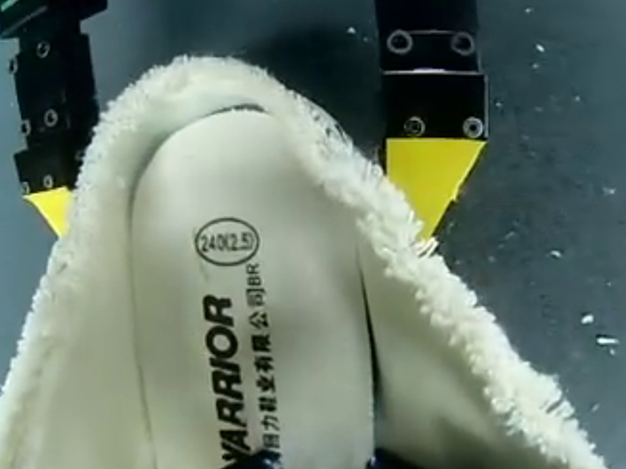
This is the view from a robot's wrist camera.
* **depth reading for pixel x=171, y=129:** 0.10 m.
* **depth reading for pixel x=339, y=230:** 0.09 m.
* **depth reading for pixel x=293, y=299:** 0.09 m.
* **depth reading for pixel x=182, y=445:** 0.10 m.
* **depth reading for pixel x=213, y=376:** 0.10 m.
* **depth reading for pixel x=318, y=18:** 0.12 m.
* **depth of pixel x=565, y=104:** 0.11 m.
